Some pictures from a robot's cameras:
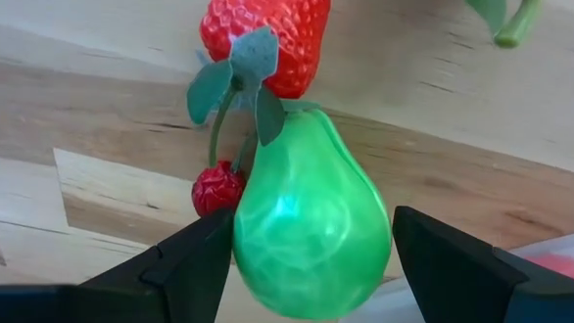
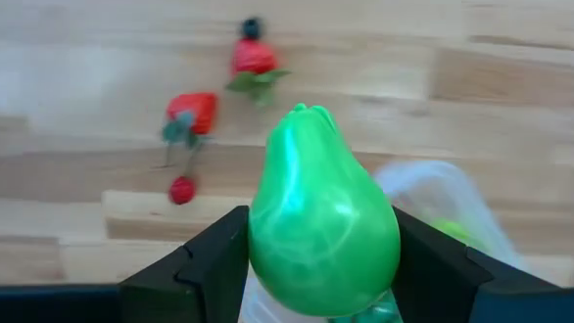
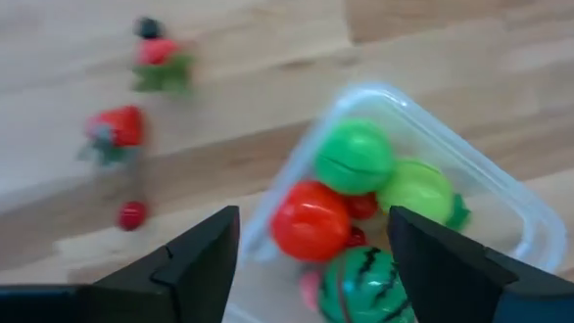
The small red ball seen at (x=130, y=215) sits 0.225 m from the camera.
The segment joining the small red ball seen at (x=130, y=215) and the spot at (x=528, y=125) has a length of 0.313 m.
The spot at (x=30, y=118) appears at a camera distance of 0.221 m.
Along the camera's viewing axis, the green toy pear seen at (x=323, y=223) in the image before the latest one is 0.081 m out.
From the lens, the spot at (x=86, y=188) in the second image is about 0.251 m away.
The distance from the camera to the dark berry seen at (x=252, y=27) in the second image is 0.219 m.
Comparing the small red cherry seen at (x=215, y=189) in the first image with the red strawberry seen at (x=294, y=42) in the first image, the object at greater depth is the small red cherry.
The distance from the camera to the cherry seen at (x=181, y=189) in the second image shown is 0.243 m.
